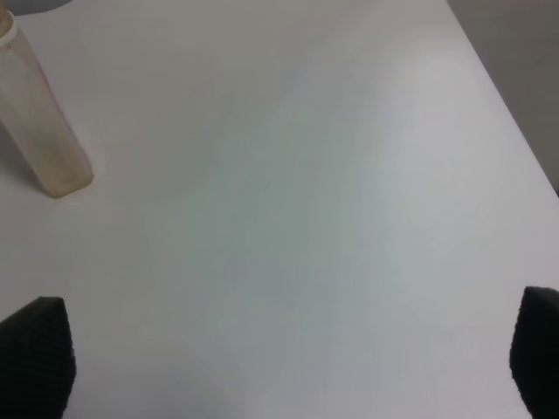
Operator: how much further forward from the jaw tips to the bottle near (40,122)
(in mm) A rough figure will do.
Robot: 343
Operator: Would you need to slide right to line up with the bottle near (40,122)? (yes/no)
Robot: No.
